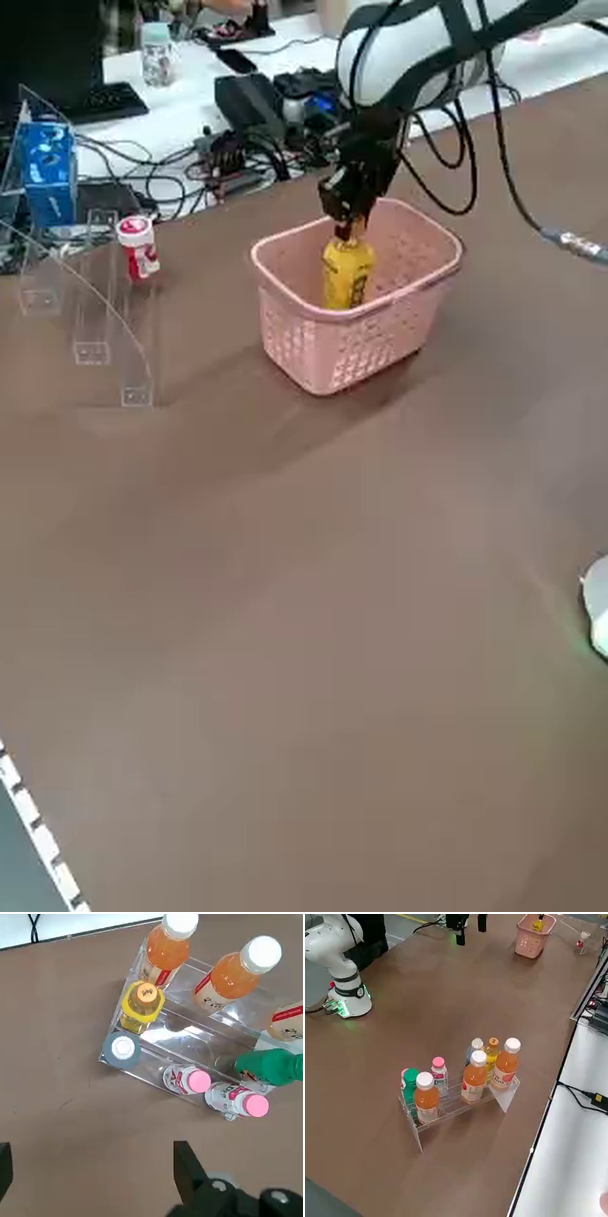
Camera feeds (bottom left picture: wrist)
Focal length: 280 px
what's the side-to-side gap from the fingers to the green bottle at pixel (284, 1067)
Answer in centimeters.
28.5 centimeters right, roughly.
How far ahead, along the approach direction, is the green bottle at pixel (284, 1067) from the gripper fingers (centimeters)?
Around 28.3 centimeters to go.
